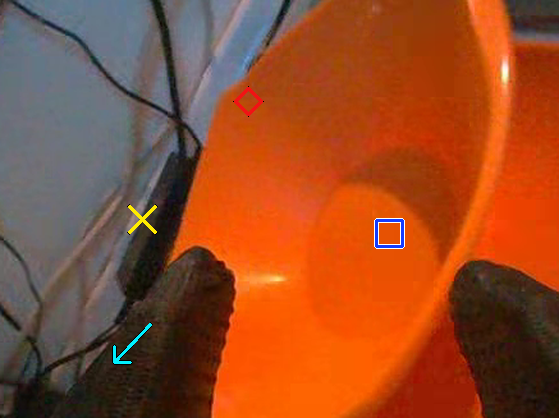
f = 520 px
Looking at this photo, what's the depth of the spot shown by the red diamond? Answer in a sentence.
It's roughly 0.269 m from the lens.

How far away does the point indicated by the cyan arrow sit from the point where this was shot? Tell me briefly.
0.069 m from the camera.

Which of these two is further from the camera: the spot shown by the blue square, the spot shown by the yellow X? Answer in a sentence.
That's the spot shown by the yellow X.

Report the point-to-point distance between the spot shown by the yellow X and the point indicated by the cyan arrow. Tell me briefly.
0.422 m or so.

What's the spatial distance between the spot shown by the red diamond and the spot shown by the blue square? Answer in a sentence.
It's about 0.107 m.

